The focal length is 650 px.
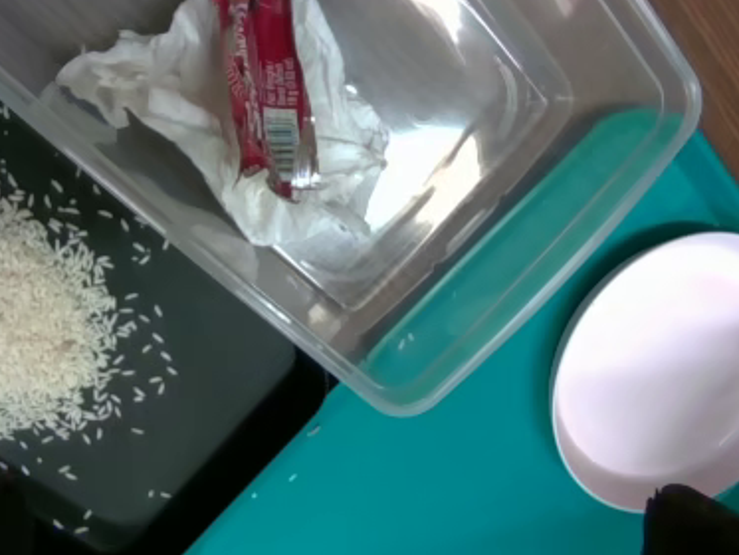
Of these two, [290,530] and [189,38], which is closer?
[189,38]

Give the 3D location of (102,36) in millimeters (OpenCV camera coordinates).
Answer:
(-123, -111, 290)

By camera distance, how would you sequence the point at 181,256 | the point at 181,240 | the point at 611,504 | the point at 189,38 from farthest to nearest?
the point at 611,504 → the point at 181,256 → the point at 189,38 → the point at 181,240

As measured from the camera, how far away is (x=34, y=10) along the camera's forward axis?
0.920 feet

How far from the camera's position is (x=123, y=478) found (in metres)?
0.351

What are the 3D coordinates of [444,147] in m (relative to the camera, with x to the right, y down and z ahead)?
(0.039, -0.068, 0.342)

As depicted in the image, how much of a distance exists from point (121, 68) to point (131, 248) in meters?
0.095

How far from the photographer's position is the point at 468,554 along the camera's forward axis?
425 millimetres

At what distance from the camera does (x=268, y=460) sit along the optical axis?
0.350 meters

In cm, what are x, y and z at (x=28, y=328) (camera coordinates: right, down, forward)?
(-17.2, 2.5, 31.6)

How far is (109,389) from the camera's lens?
1.100ft

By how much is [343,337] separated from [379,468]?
92 mm

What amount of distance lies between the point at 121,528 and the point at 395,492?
0.162 meters

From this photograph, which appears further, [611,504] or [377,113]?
[611,504]

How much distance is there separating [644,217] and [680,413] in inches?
5.54

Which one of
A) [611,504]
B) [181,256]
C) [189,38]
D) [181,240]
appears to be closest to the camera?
[181,240]

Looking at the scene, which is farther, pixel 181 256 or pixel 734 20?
pixel 734 20

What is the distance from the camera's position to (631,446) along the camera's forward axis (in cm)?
43.1

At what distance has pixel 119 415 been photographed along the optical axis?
1.118ft

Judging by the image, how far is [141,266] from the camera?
32.4 centimetres

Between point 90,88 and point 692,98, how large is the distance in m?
0.242

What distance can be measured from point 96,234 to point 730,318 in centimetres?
38.6

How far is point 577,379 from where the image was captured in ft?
1.313
